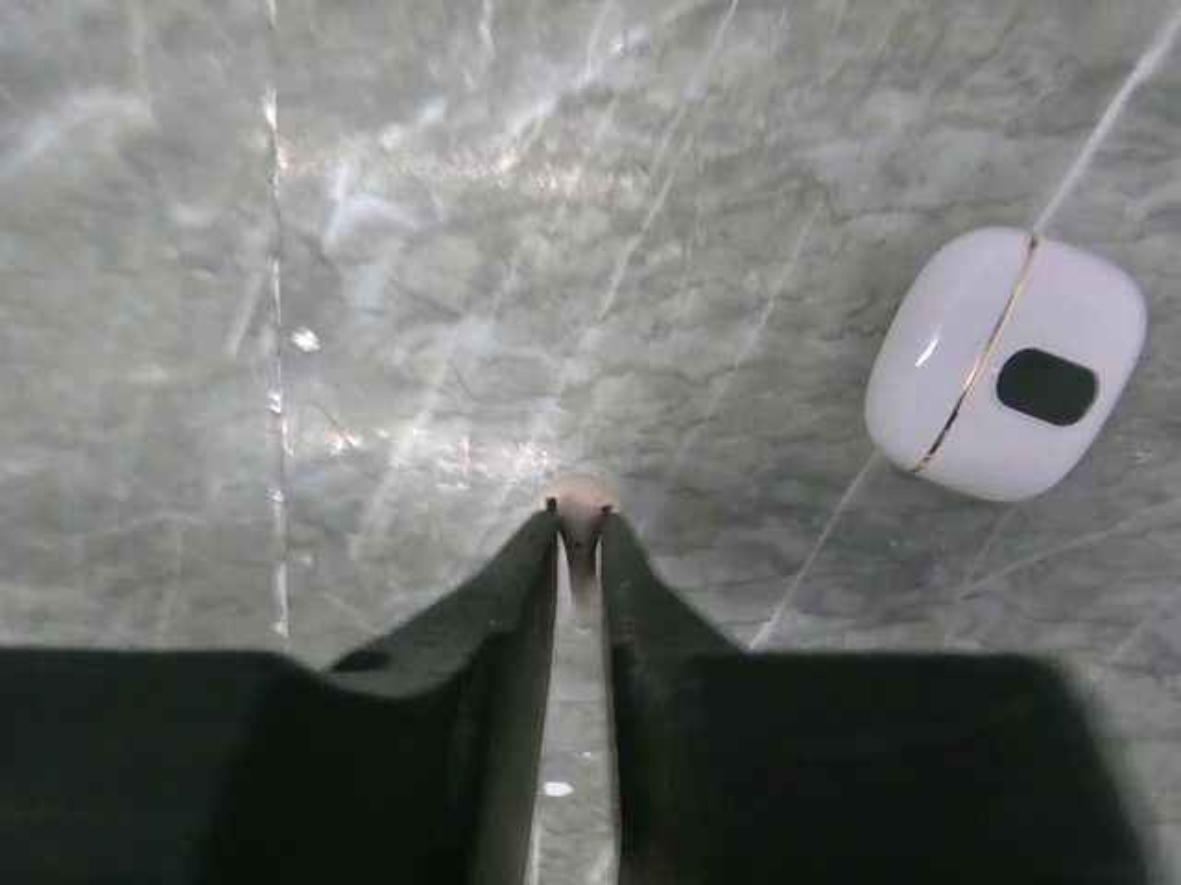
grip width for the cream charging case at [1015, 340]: 4.4 centimetres
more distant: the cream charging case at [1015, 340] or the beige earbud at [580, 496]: The beige earbud
